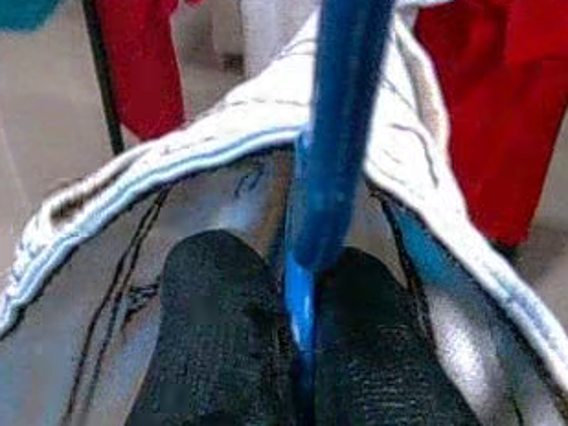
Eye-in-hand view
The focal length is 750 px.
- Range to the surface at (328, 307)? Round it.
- ~3 in
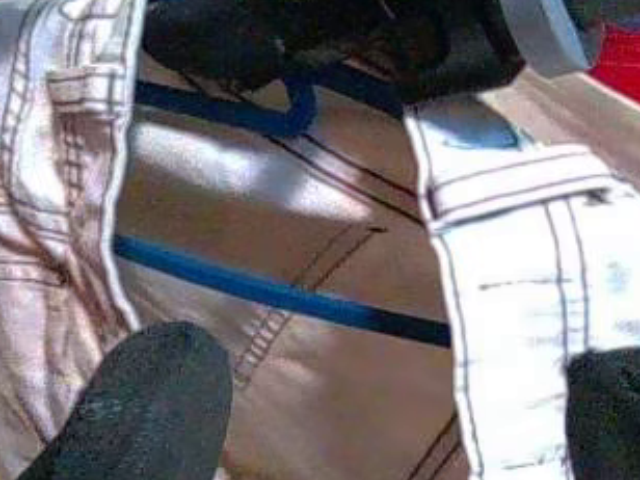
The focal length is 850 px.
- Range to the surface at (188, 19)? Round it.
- ~9 in
